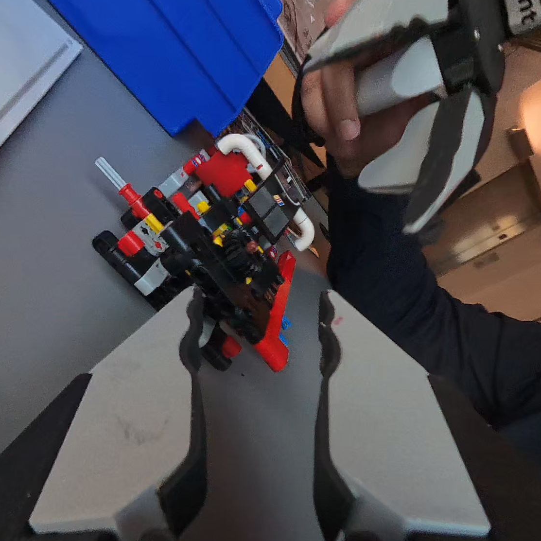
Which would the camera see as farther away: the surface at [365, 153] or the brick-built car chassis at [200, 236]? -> surface at [365, 153]
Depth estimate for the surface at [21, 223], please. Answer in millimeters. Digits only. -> 152
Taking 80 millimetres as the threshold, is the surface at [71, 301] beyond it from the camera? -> Yes.
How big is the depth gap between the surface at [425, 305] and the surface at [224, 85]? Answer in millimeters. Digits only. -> 132
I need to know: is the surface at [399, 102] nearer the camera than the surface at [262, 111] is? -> Yes.
